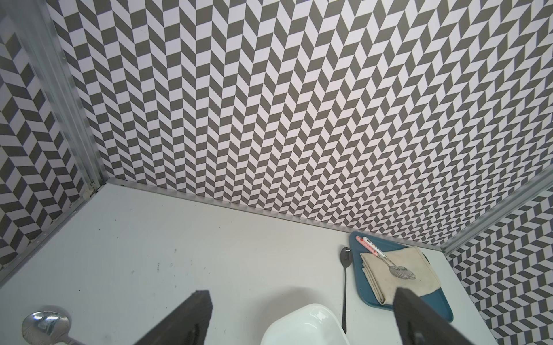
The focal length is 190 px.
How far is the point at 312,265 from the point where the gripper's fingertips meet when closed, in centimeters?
46.9

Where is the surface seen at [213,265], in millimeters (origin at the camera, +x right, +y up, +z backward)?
(-175, -180, -444)

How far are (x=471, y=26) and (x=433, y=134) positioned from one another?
8.02 inches

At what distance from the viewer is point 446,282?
65.7cm

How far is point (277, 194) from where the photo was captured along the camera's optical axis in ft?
1.89

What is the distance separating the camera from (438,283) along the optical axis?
60.0cm

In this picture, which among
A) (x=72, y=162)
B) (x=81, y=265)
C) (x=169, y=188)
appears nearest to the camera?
(x=81, y=265)

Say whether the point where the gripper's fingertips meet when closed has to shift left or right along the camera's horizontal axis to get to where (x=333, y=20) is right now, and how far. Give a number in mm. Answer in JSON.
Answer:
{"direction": "right", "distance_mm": 76}

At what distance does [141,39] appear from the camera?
335 millimetres

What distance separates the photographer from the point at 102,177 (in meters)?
0.49

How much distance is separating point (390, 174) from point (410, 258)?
0.30 metres

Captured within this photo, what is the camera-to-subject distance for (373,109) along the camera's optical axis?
1.420 ft

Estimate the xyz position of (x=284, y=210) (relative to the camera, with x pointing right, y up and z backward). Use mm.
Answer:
(-17, -85, -619)

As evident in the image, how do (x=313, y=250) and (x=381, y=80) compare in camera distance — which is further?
(x=313, y=250)

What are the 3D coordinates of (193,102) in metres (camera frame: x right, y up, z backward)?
(-0.201, 0.156, -0.403)

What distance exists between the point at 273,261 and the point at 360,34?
0.50 metres

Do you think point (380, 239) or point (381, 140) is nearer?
point (381, 140)

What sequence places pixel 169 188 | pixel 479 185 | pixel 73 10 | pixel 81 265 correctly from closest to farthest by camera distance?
pixel 73 10 < pixel 81 265 < pixel 169 188 < pixel 479 185

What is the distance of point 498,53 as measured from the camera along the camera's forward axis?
0.37m

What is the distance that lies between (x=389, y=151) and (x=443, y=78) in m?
0.18

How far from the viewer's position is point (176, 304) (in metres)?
0.37

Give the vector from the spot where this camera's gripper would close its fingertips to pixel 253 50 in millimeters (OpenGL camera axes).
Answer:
(-65, 277, -258)

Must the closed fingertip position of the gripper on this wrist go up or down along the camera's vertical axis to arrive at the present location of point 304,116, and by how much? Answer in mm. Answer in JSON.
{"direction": "up", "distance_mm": 188}

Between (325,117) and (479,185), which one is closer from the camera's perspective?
(325,117)

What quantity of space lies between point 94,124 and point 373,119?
24.74 inches

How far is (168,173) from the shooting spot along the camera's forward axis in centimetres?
50.9

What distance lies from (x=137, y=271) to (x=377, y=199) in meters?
0.64
